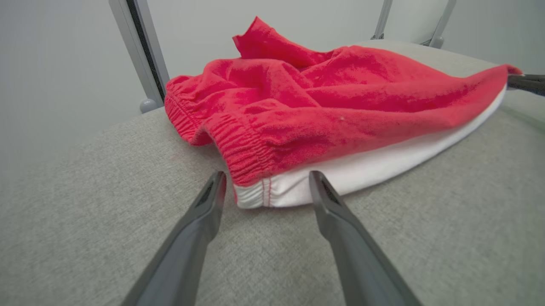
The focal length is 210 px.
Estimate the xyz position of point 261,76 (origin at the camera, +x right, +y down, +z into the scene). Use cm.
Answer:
(-0.9, -7.6, 18.3)

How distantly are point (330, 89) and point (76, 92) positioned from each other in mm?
497

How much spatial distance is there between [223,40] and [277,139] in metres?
0.535

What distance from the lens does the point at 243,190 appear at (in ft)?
0.378

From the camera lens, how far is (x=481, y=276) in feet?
0.331

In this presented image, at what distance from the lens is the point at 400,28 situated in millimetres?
996

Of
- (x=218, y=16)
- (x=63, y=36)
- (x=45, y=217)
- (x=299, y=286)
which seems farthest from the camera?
(x=218, y=16)

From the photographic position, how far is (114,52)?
406 mm

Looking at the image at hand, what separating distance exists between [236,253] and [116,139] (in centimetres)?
16.6

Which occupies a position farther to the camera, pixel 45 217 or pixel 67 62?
pixel 67 62

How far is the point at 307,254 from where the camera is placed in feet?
0.350

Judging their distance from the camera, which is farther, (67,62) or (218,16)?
(218,16)

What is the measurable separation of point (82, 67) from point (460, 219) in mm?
585

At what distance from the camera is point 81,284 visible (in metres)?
0.095

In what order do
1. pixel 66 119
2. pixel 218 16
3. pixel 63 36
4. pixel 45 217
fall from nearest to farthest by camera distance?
pixel 45 217, pixel 63 36, pixel 66 119, pixel 218 16

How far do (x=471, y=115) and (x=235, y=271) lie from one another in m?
0.215

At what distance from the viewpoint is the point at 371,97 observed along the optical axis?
0.533 ft

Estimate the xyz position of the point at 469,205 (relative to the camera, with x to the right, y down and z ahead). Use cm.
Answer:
(12.7, 2.8, 12.9)

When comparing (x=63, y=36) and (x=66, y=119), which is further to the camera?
(x=66, y=119)

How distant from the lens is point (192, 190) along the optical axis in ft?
0.449

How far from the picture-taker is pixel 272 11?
579 millimetres

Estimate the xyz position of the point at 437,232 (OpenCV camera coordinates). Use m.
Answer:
(0.094, 0.040, 0.116)

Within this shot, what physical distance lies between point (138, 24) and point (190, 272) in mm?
527
